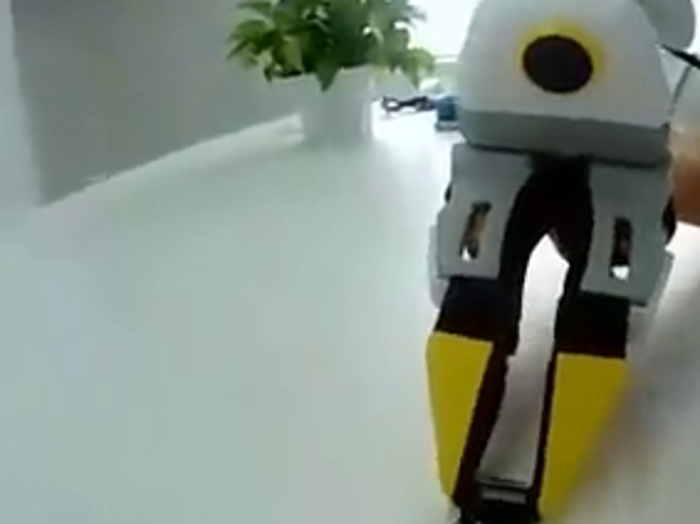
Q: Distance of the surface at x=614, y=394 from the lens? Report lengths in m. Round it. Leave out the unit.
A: 0.14
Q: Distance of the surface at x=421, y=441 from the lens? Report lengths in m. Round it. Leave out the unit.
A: 0.18
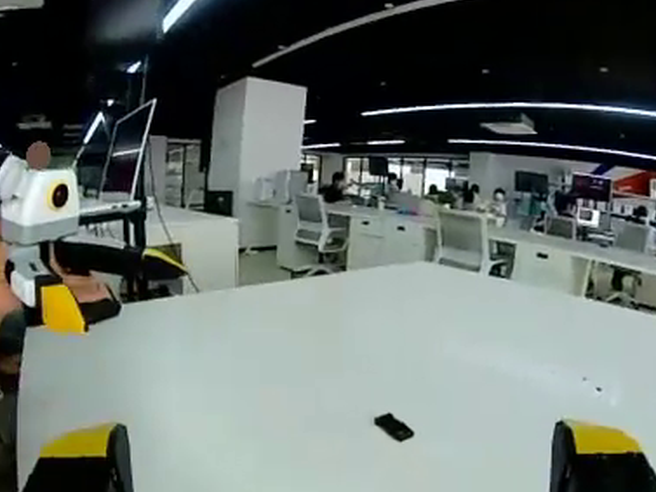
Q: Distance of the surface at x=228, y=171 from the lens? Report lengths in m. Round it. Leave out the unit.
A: 5.22
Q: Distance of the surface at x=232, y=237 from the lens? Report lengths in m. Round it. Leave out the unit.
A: 2.25
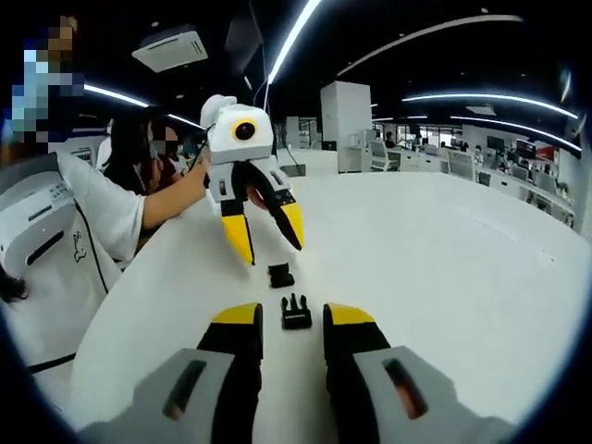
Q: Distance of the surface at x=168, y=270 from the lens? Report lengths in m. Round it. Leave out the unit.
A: 0.19
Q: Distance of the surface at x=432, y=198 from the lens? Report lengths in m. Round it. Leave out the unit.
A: 0.39
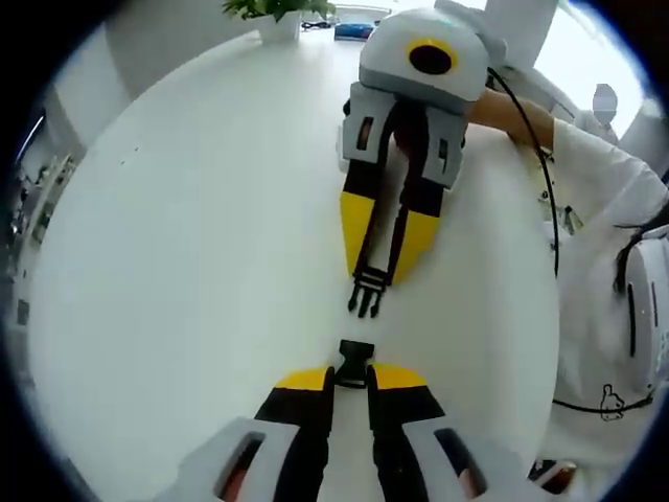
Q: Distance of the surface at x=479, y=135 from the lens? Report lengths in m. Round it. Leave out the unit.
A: 0.23
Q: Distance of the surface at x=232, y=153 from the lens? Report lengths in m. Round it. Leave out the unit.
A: 0.19
